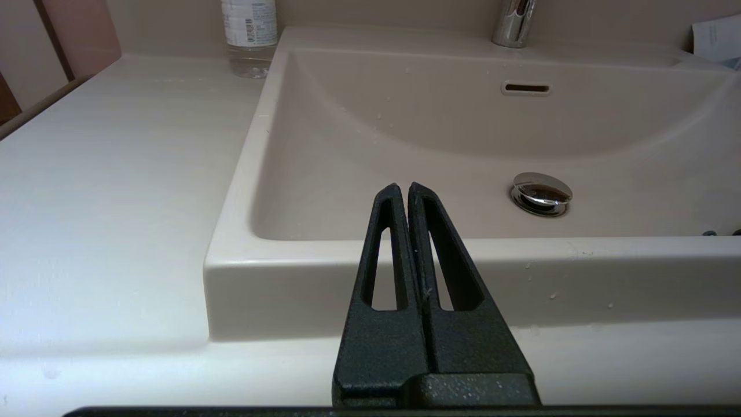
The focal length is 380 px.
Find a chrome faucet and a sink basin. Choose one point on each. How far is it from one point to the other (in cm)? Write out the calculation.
Chrome faucet: pixel (521, 24), depth ≈ 50.3 cm
Sink basin: pixel (448, 112), depth ≈ 48.7 cm
Gap across the image ≈ 15.9 cm
Depth gap = 50.3 - 48.7 = 1.6 cm
Distance = √(gap across the image² + depth gap²) = √(15.9² + 1.6²) = 16.0 cm
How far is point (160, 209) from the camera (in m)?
0.289
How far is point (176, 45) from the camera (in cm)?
52.4
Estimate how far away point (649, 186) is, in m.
0.465
